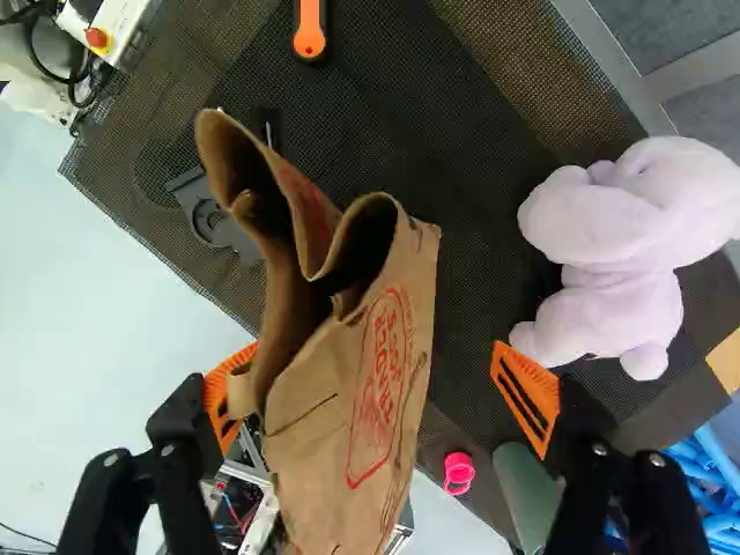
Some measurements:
| viewer distance to point (300,142) | 0.380 meters. |
| point (676,79) depth estimate | 0.312 meters. |
| point (362,525) depth from viewpoint | 0.246 meters. |
| point (466,280) depth (from camera) | 0.433 meters. |
| est. distance point (222,532) to point (300,142) | 1.009 meters. |
| point (222,532) depth from viewpoint | 0.751 meters. |
